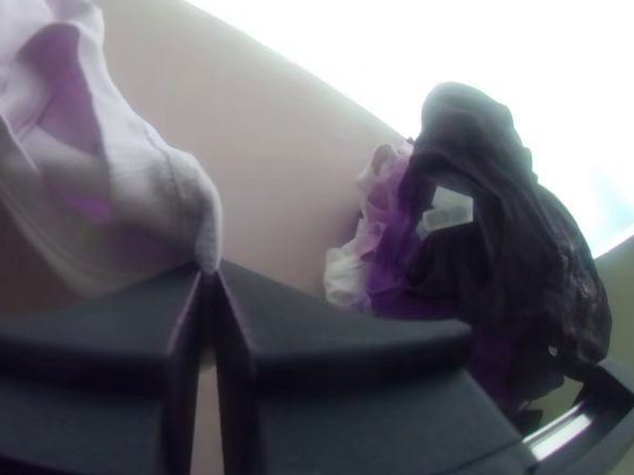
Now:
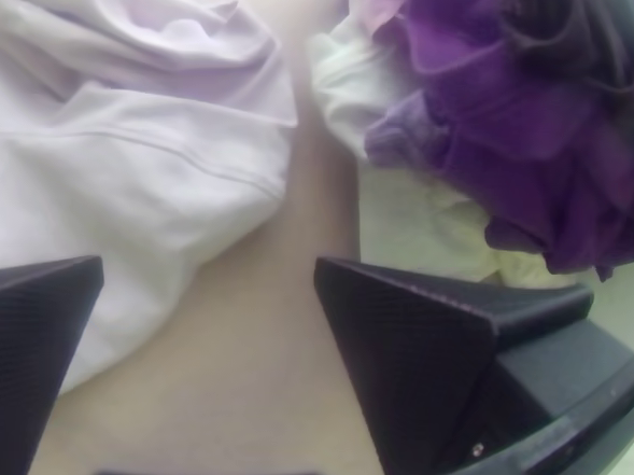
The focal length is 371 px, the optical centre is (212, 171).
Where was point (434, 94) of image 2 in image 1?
[370, 298]
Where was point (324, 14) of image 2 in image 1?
[343, 227]
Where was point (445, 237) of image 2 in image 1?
hidden
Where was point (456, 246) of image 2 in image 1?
hidden
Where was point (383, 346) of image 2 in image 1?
on the gripper
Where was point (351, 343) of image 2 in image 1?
on the gripper
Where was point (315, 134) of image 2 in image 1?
[320, 299]
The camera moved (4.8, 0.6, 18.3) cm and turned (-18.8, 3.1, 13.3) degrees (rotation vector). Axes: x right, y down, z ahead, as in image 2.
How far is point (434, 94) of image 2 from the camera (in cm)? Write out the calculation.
Match in image 1: (370, 298)
Lens distortion: too large to triangulate
Depth ~ 10.7 cm
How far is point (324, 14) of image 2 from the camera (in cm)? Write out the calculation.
Match in image 1: (343, 227)
Lens distortion: too large to triangulate
Depth ~ 24.2 cm
